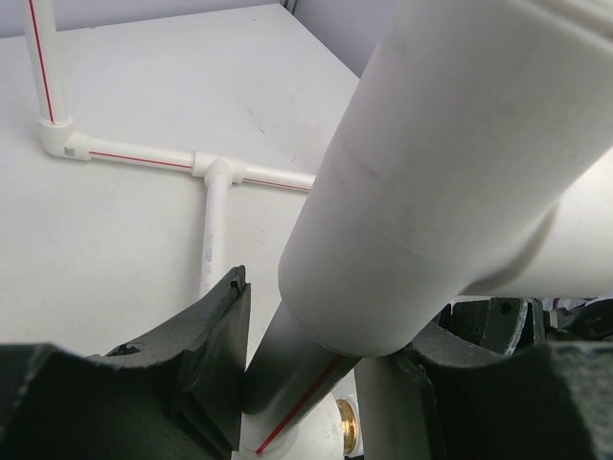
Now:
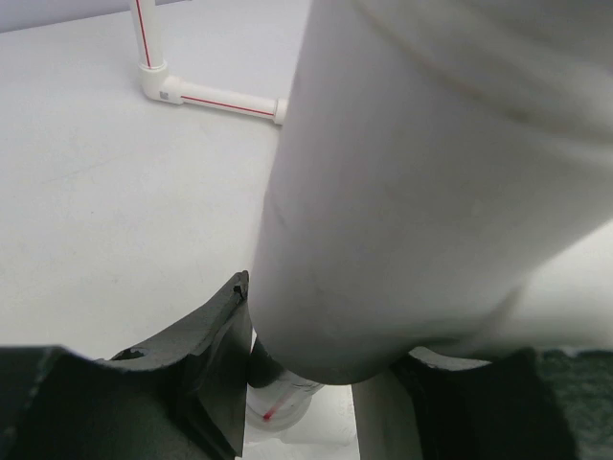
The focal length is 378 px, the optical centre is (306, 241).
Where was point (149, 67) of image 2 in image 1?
[52, 122]
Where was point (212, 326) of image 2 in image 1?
on the gripper
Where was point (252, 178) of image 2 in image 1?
[169, 232]
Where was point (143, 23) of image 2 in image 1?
[47, 86]
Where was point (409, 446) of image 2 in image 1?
on the gripper
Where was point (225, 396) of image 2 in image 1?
on the gripper
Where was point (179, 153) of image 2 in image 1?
[90, 211]
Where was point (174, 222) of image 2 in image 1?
[89, 284]
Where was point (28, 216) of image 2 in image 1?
out of view
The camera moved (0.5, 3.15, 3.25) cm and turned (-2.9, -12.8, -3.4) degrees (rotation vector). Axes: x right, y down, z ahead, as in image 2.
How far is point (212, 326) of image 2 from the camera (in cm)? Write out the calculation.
Match in image 1: it moves with the camera, so can't triangulate
Estimated depth: about 9.0 cm
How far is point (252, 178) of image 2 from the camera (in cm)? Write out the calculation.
Match in image 1: (169, 232)
Lens distortion: small
With the camera's turn undone = (169, 232) rotated by (2.9, 12.8, 3.4) degrees = (260, 208)
Parallax in y = 208 - 178 = 30 px
Pixels from centre = 208 - 241 = -33 px
Depth = (focal length * move down - pixels from centre * move ahead) / parallax = (378 * 3.15 - (-33) * 3.25) / 30 = (1190.7 - (-107.25)) / 30 = 1297.95 / 30 = 43.3 cm
